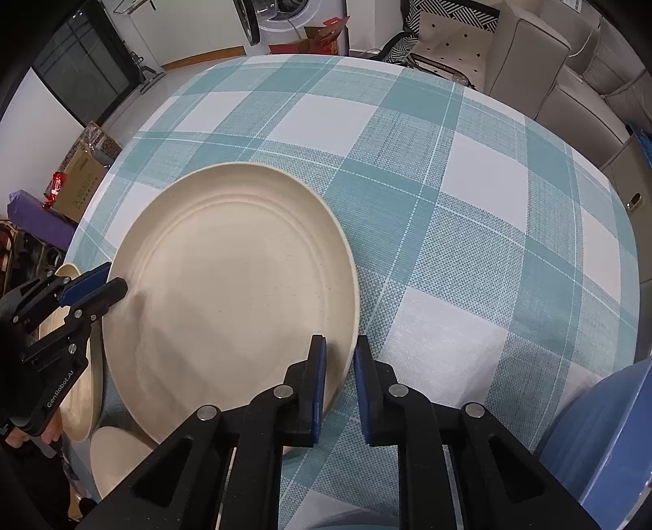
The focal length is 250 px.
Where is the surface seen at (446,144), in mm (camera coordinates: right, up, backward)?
(91, 115, -172)

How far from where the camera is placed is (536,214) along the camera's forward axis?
0.152 meters

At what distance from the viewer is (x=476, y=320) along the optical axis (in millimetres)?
139

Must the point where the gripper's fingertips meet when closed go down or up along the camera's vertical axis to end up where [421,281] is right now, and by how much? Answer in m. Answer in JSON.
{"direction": "up", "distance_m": 0.037}

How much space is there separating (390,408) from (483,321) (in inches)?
4.00

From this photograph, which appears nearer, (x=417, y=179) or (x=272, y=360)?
(x=272, y=360)

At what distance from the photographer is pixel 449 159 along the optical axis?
0.168m

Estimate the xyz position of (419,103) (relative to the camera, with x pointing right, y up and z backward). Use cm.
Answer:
(8.0, 17.3, -18.7)

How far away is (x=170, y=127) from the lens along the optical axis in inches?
8.51

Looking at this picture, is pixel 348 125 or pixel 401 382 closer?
pixel 401 382

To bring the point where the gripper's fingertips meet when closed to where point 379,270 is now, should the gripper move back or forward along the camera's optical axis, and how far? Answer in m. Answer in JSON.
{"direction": "forward", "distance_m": 0.022}

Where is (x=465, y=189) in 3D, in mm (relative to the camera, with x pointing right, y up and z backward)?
(96, 70, -161)

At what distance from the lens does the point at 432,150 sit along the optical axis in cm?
17.1

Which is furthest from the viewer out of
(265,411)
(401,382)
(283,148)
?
(283,148)

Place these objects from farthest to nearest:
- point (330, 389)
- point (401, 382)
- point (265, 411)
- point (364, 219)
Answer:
point (364, 219)
point (401, 382)
point (330, 389)
point (265, 411)

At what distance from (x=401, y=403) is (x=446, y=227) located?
125 mm

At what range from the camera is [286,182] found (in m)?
0.146

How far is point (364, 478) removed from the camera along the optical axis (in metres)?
0.119

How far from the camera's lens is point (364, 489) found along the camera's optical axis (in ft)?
0.385

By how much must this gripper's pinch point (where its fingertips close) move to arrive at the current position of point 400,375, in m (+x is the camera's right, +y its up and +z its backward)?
(0.036, -0.018, -0.006)

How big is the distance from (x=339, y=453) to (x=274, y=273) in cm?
11.9

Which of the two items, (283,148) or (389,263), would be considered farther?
(283,148)

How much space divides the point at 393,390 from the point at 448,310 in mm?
84

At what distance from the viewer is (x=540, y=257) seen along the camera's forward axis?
14.3 centimetres

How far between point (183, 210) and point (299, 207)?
0.318ft

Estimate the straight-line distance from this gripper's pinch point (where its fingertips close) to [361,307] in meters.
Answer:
0.031

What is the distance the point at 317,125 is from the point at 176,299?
181 millimetres
